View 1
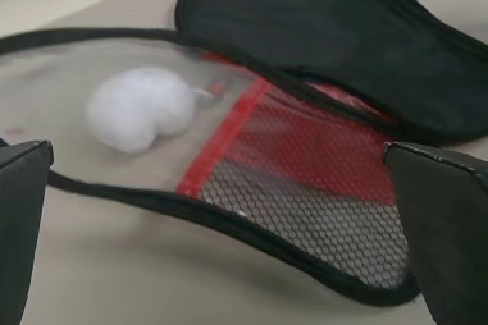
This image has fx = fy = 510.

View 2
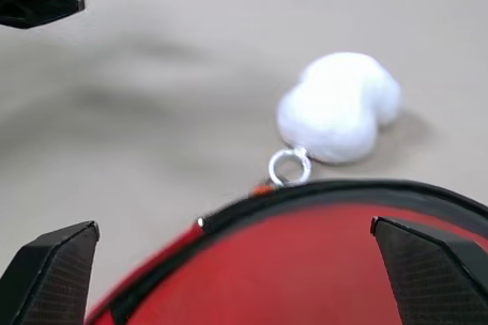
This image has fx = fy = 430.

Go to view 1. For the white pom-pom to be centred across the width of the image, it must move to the right.
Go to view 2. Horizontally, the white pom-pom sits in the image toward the right.
